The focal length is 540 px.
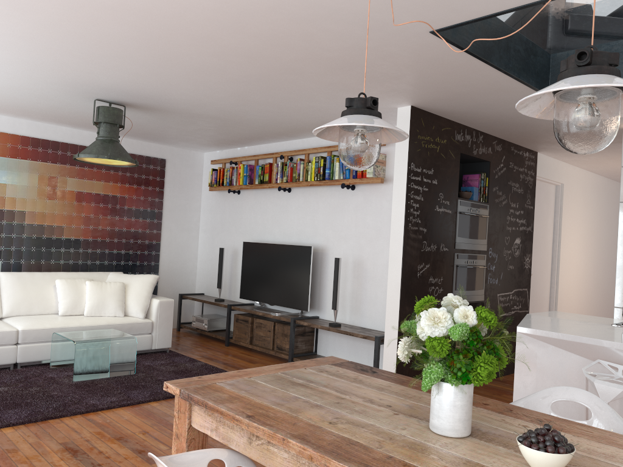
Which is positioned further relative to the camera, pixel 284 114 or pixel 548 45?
pixel 284 114

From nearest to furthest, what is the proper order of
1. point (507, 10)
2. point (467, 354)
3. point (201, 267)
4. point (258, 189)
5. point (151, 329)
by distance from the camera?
point (467, 354) < point (507, 10) < point (151, 329) < point (258, 189) < point (201, 267)

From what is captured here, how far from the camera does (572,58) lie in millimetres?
1488

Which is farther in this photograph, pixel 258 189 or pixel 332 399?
pixel 258 189

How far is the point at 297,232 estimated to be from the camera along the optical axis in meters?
6.24

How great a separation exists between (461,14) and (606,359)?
6.70ft

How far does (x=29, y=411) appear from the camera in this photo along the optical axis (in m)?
3.76

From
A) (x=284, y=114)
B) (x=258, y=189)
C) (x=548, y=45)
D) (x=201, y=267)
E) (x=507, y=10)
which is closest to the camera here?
(x=507, y=10)

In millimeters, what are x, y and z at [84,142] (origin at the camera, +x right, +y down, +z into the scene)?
(-2773, -1110, 6584)

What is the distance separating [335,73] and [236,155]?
142 inches

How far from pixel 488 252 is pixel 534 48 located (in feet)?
7.46

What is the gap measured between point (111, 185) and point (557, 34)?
5318 mm

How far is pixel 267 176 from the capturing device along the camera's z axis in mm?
6392

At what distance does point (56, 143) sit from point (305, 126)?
3.05 m

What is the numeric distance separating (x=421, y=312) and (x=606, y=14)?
2.65 meters

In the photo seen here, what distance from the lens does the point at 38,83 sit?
4.51 metres

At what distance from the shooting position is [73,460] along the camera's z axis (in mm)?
3062

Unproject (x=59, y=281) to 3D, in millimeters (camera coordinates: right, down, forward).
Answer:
(-2603, 499, 5569)

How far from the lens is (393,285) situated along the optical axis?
14.9 ft

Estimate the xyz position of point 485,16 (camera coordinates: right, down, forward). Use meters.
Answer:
(0.88, -1.09, 2.71)

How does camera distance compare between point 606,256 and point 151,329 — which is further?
point 606,256

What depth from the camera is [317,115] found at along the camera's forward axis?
5.08 m

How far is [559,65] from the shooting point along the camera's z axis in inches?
155
